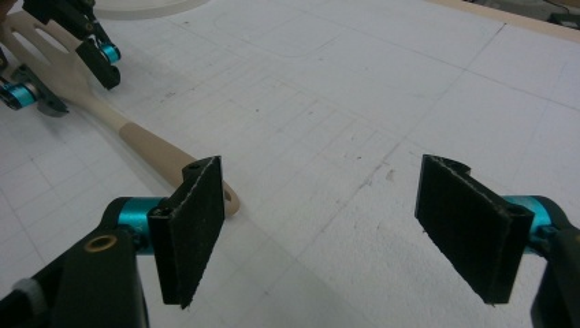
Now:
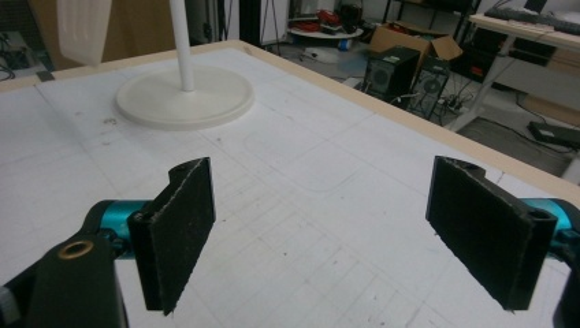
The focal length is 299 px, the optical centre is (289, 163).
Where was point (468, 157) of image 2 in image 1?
[465, 14]
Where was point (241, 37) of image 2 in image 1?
out of view
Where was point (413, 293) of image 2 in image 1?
[394, 131]
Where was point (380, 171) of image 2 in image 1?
[364, 33]
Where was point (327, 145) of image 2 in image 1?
[306, 16]
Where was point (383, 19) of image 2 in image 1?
out of view
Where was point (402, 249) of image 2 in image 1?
[384, 97]
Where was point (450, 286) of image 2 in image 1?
[434, 123]
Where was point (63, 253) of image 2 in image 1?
on the gripper
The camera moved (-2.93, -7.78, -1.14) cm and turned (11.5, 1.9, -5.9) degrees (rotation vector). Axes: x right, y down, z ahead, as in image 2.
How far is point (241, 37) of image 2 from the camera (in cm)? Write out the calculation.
Same point in image 1: out of view, so can't triangulate
Depth ≈ 147.1 cm
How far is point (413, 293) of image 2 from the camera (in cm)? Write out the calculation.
Same point in image 1: (394, 131)
Lens distortion: small
With the camera's turn undone = (394, 131) rotated by (-11.5, -1.9, 5.9) degrees = (383, 202)
Parallax in y = 202 - 293 = -91 px
Pixels from centre = 202 - 163 = 39 px
Depth = (focal length * move down - pixels from centre * move ahead) / parallax = (299 * (-7.78) - 39 * (-1.14)) / (-91) = (-2326.22 - (-44.46)) / (-91) = -2281.76 / (-91) = 25.1 cm
